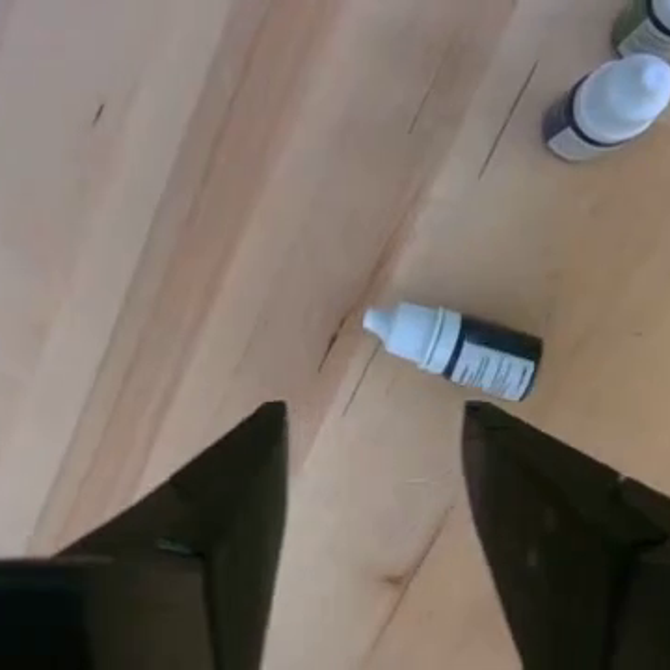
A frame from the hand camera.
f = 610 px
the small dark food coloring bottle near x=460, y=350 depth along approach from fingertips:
5 cm
